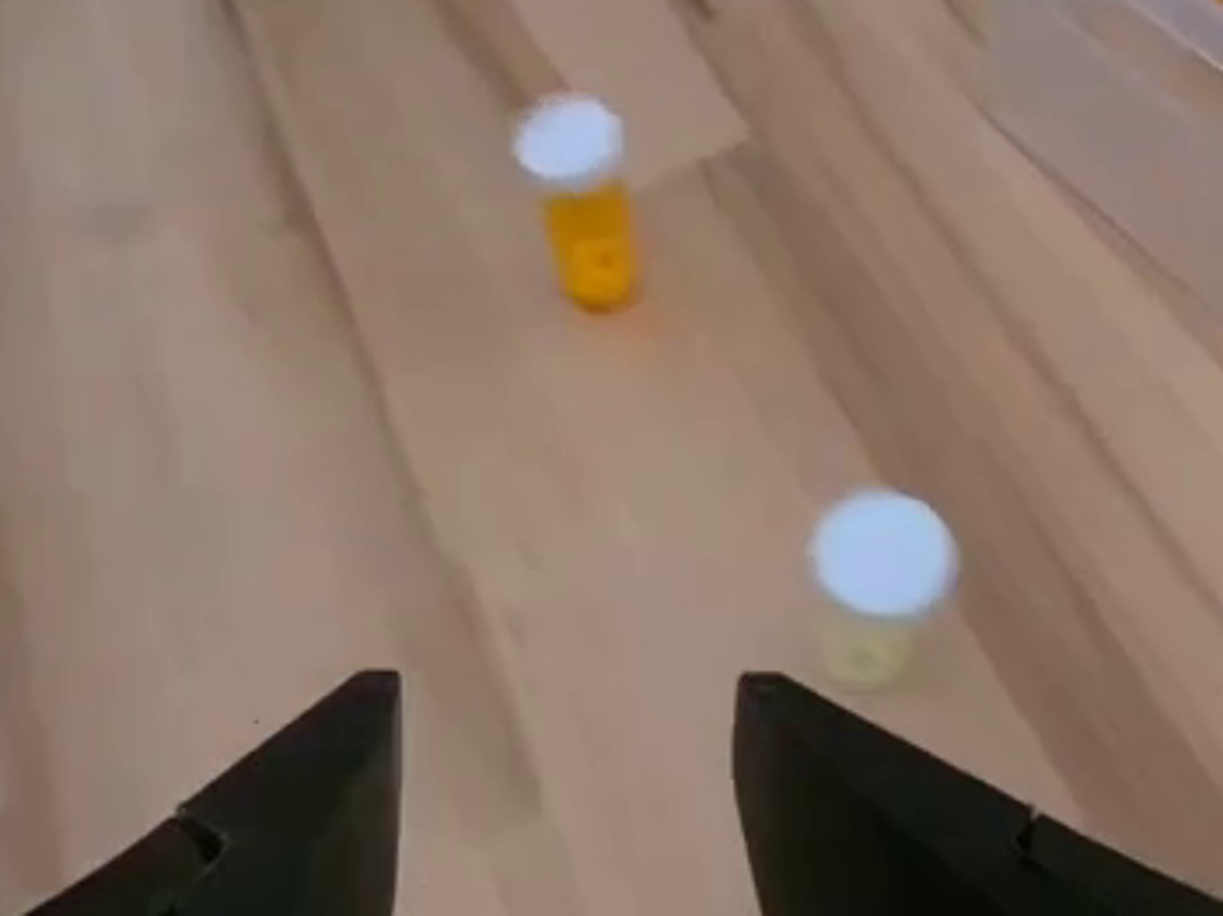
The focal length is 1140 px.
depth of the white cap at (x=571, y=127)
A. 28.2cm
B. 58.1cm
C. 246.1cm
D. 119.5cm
A

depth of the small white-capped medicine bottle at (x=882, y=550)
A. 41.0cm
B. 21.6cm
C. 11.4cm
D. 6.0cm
B

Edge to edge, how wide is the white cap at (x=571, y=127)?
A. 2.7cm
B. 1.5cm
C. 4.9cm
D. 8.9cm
A

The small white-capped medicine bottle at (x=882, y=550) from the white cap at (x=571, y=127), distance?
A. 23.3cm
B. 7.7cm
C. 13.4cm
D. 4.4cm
C

